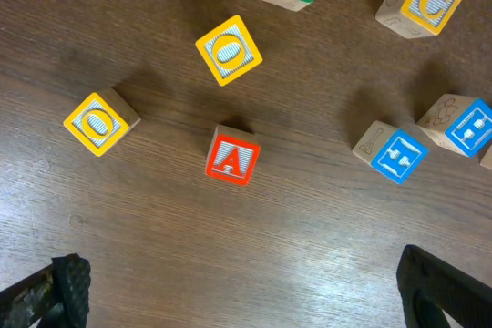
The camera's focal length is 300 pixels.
Q1. Relative distance to fingertips: is the block at (227, 46) or the cube at (386, 148) closer?
Options: the cube | the block
A1. the block

